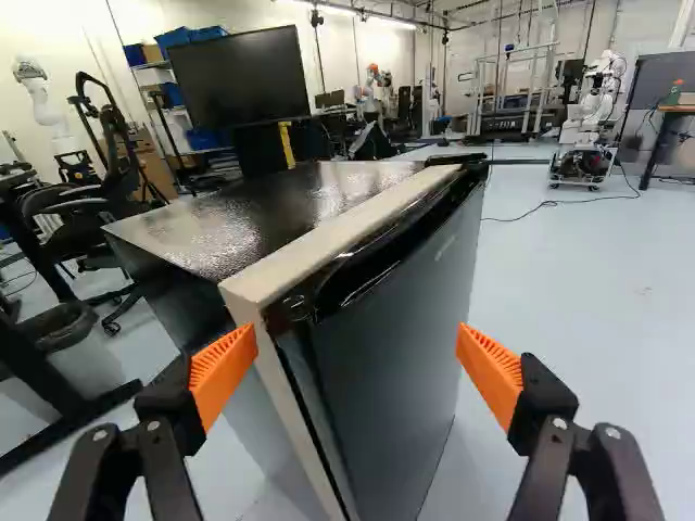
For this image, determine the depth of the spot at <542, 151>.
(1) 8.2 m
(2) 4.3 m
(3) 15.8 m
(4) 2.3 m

(2)

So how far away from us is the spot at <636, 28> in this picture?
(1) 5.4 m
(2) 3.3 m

(1)

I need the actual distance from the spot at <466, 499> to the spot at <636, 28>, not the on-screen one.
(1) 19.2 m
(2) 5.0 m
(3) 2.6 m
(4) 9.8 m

(4)

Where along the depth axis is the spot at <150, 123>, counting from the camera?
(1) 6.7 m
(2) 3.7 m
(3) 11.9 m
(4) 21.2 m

(2)

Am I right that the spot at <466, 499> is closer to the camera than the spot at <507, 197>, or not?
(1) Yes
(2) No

(1)

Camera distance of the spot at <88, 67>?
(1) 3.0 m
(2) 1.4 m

(1)

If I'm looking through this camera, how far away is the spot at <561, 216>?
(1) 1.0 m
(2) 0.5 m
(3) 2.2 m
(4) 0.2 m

(3)

